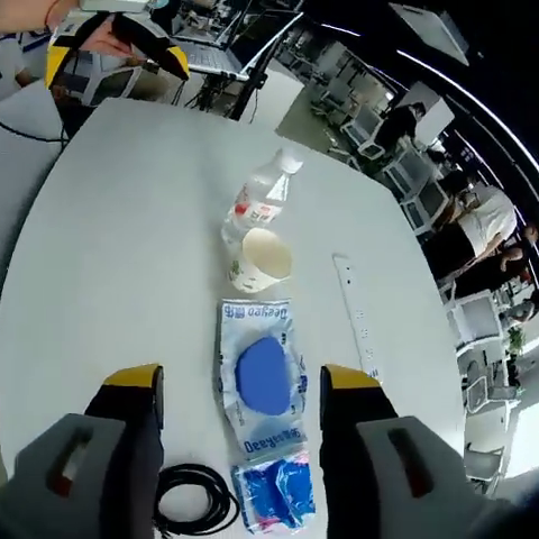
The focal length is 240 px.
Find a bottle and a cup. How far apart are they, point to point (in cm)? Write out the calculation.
Bottle: at (259, 202), depth ≈ 28.9 cm
Cup: at (259, 266), depth ≈ 28.4 cm
Gap across the image ≈ 8.0 cm
Depth gap = 28.9 − 28.4 = 0.5 cm
Distance = √(gap across the image² + depth gap²) = √(8.0² + 0.5²) = 8.0 cm
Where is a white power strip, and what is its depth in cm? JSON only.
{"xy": [354, 297], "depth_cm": 43.4}
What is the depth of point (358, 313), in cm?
41.7
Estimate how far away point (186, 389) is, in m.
0.246
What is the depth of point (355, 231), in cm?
56.1
